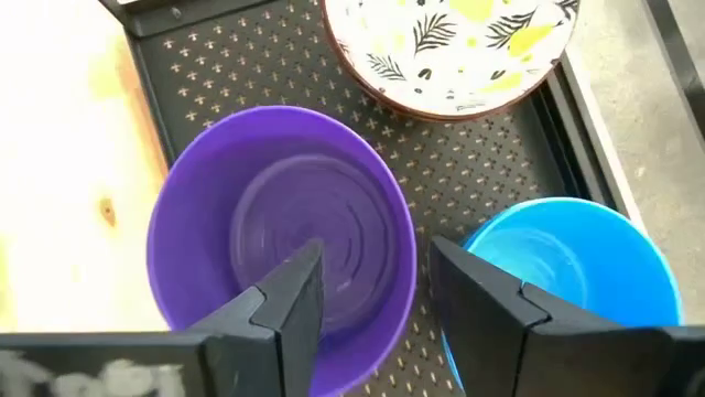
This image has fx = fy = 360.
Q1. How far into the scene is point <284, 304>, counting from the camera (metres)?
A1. 0.066 metres from the camera.

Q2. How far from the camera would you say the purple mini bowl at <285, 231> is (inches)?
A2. Roughly 8.3 inches.

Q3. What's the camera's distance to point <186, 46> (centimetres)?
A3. It's 22.3 centimetres away.

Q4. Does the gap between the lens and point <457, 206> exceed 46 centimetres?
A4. no

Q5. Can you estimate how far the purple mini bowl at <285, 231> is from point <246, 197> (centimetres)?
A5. About 3.0 centimetres, straight-line.

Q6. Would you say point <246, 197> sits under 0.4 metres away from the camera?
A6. yes

